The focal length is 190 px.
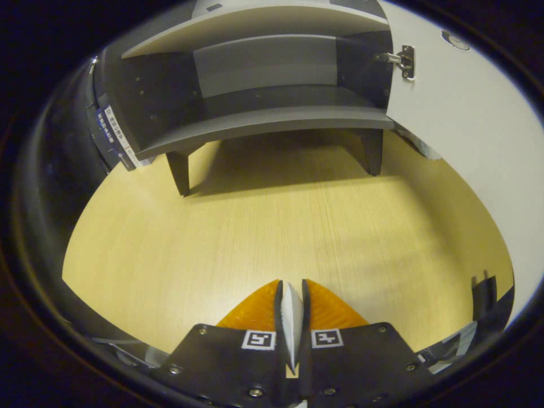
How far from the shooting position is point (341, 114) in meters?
0.191

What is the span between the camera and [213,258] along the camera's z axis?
22.1 cm

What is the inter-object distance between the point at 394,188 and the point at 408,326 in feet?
0.758

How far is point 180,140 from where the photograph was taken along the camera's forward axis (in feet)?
0.638

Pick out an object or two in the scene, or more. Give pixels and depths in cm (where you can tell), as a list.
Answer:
- wooden table [277,226]: 23.7 cm
- grey cabinet [266,121]: 18.9 cm
- metal hinge [404,60]

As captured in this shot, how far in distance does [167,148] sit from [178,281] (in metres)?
0.197

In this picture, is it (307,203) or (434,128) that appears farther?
(307,203)

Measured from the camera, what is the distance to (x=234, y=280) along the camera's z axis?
0.644 feet

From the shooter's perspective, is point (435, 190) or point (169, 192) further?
point (169, 192)

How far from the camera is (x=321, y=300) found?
0.106 meters

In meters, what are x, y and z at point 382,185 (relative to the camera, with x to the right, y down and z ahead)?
(0.173, -0.036, 0.254)

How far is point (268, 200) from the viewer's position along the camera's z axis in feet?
0.888

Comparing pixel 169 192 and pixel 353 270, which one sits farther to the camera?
pixel 169 192

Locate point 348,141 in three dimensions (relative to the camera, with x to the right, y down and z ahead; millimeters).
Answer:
(158, -155, 349)

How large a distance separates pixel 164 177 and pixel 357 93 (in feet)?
1.534

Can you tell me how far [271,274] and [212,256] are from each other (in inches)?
3.27

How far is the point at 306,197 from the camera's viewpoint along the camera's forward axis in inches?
10.31

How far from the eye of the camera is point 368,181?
26.5 cm
